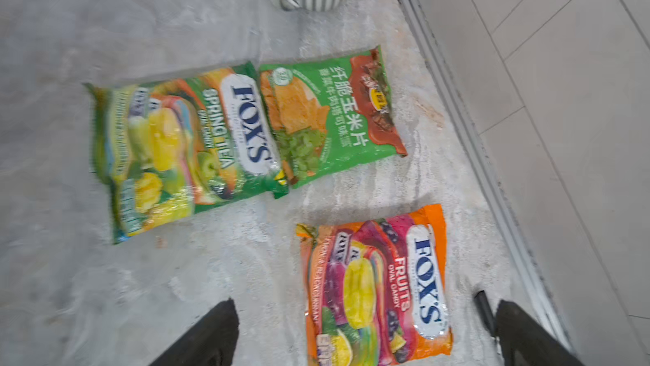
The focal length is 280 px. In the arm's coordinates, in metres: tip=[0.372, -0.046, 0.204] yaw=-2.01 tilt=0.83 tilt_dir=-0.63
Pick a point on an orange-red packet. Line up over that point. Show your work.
Orange-red packet: pixel (374, 264)
Going straight down, the gripper lands at: (324, 287)
Error right in the image ≈ 0.045 m
Error up in the image ≈ 0.017 m
Image right, in the arm's axes = (cos(yaw), sin(yaw)) = (cos(-2.01), sin(-2.01)) = (-0.425, -0.905)
Image up, in the arm's axes = (-sin(yaw), cos(yaw)) = (0.905, -0.425)
Move = error right × image right + error up × image up = 0.045 × (-0.425, -0.905) + 0.017 × (0.905, -0.425) = (-0.004, -0.048) m
New position = tip + move = (0.372, -0.046) + (-0.004, -0.048) = (0.368, -0.094) m
Length of the move = √((-0.004)² + (-0.048)²) = 0.048 m
Already lined up (within 0.02 m)? 0.048 ≥ 0.02, so no
